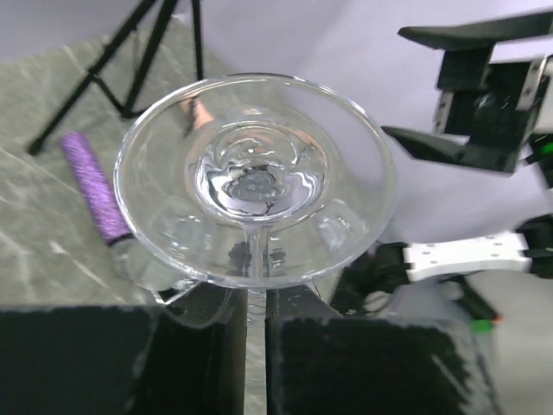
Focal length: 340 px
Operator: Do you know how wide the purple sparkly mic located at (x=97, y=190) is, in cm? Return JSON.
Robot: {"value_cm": 4.2}
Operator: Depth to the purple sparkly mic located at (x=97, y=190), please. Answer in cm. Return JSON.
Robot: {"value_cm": 49.3}
